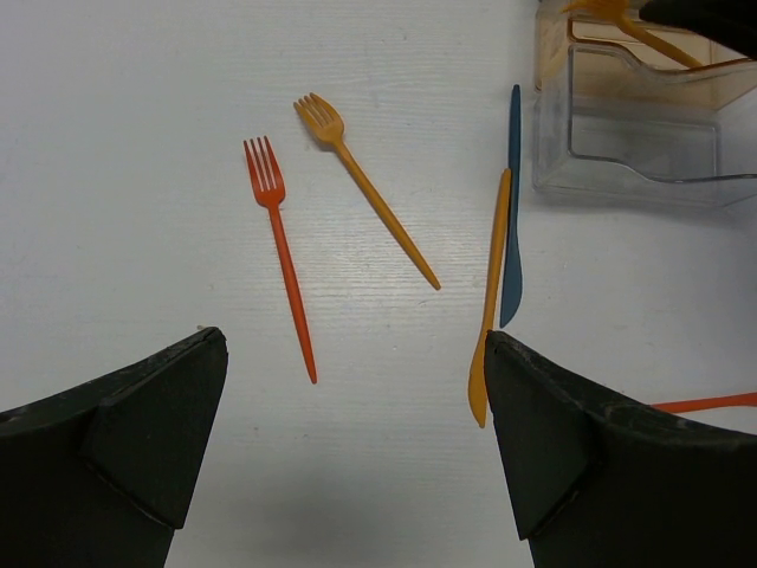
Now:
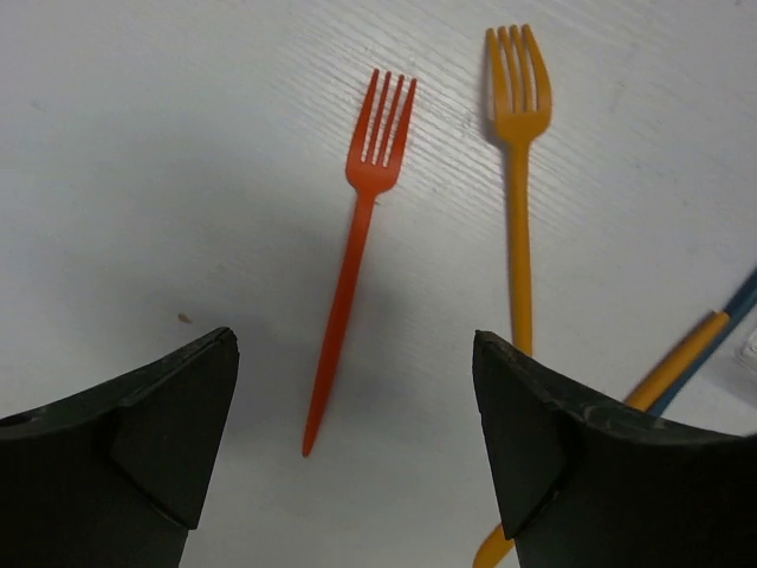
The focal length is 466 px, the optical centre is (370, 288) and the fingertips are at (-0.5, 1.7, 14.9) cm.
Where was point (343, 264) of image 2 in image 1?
[278, 252]
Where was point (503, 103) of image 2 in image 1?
[316, 127]
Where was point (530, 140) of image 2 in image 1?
[340, 137]
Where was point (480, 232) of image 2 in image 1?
[345, 196]
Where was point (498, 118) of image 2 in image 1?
[319, 136]
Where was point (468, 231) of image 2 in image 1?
[338, 199]
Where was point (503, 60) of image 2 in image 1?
[308, 112]
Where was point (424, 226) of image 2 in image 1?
[312, 208]
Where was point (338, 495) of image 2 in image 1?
[350, 400]
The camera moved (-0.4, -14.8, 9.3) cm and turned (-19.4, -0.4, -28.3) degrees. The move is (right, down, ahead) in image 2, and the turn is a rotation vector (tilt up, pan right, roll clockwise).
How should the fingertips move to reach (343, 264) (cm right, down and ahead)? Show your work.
Match in image 1: (278, 252)
Lens distortion: small
Corrected for the turn = (278, 252) rotated by (19.4, 0.4, 28.3) degrees = (344, 44)
Parallax in y = 44 − 264 = -220 px
Pixels from centre = 44 − 288 = -244 px
Depth = (focal length × move down − pixels from centre × move ahead) / parallax = (466 × (-14.8) − (-244) × 9.3) / (-220) = (-6896.8 − (-2269.2)) / (-220) = -4627.6 / (-220) = 21.0 cm
Right of the camera = (x − centre x) × depth / focal length = (343 − 370) × 21.0 / 466 = -1.2 cm
Down from the camera = (y − centre y) × depth / focal length = (264 − 288) × 21.0 / 466 = -1.1 cm
From the fingertips = (right, down, depth) − fingertips = (-1.2, -1.1, 21.0) − (-0.5, 1.7, 14.9) = (-0.7, -2.8, 6.1) cm
Would the fingertips close on that exact spot? no
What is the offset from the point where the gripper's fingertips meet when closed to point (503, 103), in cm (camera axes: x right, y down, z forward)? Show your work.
Match in image 1: (316, 127)
Lens distortion: small
Corrected for the turn = (316, 127) rotated by (19.4, 0.4, 28.3) degrees = (452, -83)
Parallax in y = -83 − 103 = -186 px
Pixels from centre = -83 − 288 = -371 px
Depth = (focal length × move down − pixels from centre × move ahead) / parallax = (466 × (-14.8) − (-371) × 9.3) / (-186) = (-6896.8 − (-3450.3)) / (-186) = -3446.5 / (-186) = 18.5 cm
Right of the camera = (x − centre x) × depth / focal length = (503 − 370) × 18.5 / 466 = 5.3 cm
Down from the camera = (y − centre y) × depth / focal length = (103 − 288) × 18.5 / 466 = -7.3 cm
From the fingertips = (right, down, depth) − fingertips = (5.3, -7.3, 18.5) − (-0.5, 1.7, 14.9) = (5.8, -9.0, 3.6) cm
Would the fingertips close on that exact spot? no
